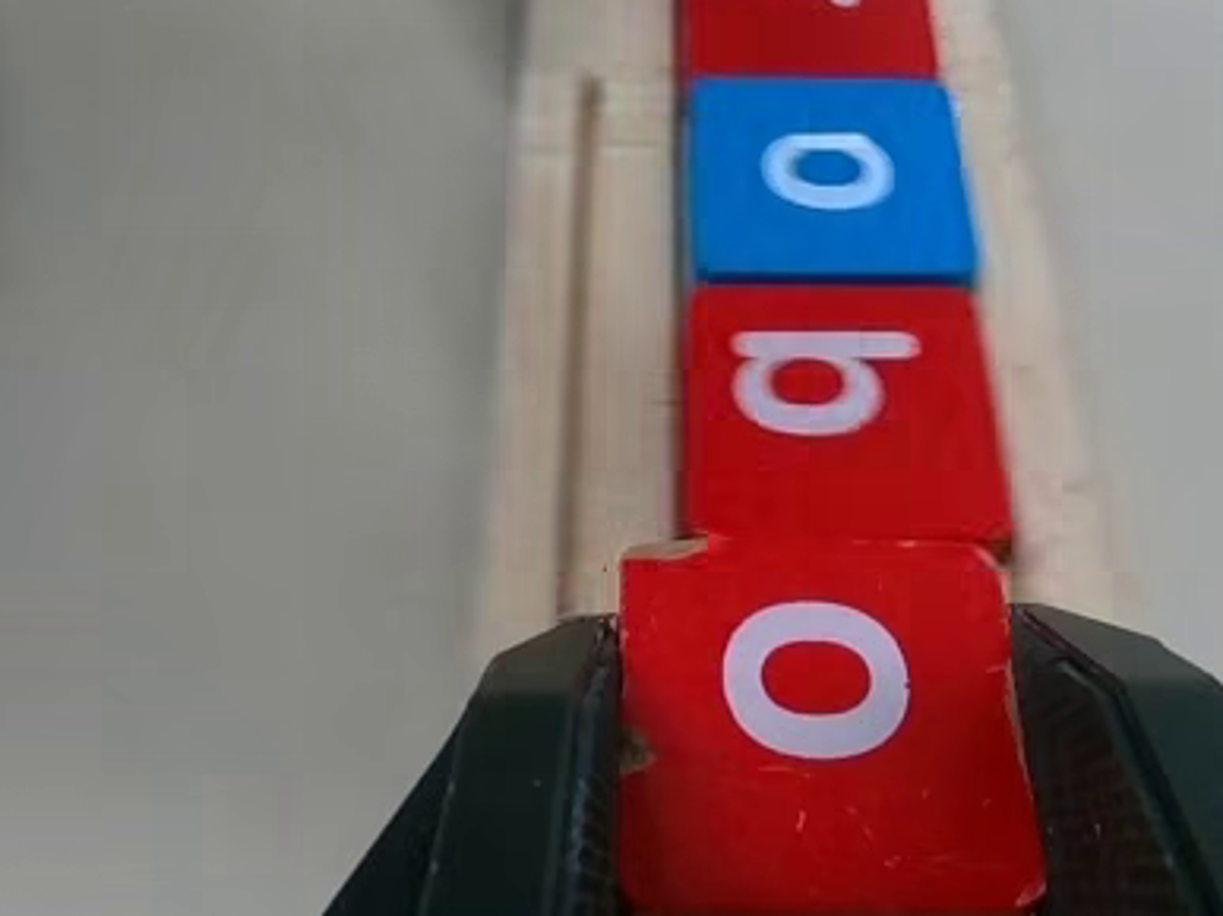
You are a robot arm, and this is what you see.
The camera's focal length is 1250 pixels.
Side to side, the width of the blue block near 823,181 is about 0.03 meters.
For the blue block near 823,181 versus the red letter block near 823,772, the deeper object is the blue block.
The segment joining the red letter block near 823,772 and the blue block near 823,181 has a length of 0.07 meters.
